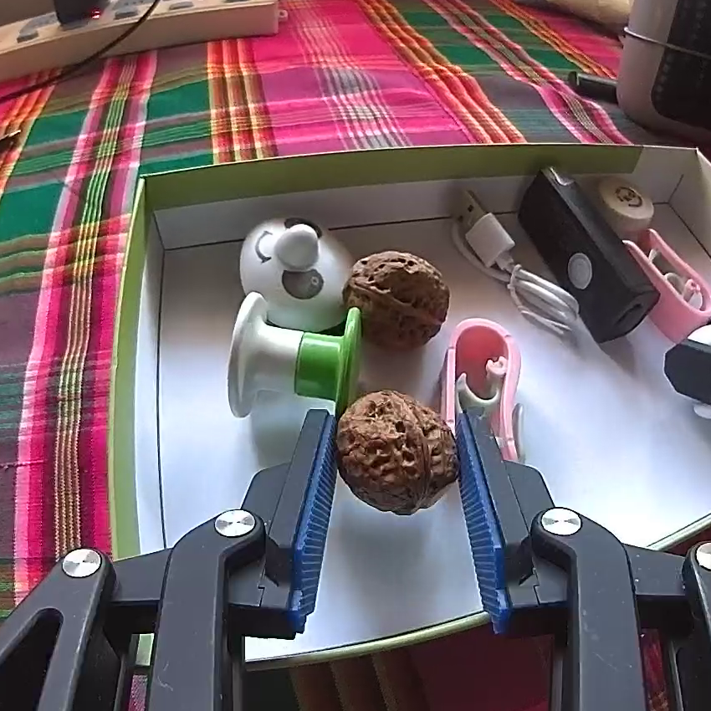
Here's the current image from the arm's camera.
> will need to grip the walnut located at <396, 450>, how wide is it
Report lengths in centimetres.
about 2.8 centimetres
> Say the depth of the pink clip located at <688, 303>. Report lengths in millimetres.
about 179 millimetres
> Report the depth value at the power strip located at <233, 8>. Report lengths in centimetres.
about 30.7 centimetres
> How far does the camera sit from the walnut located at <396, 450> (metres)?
about 0.105 metres
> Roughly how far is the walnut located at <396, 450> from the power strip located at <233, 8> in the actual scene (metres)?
about 0.323 metres
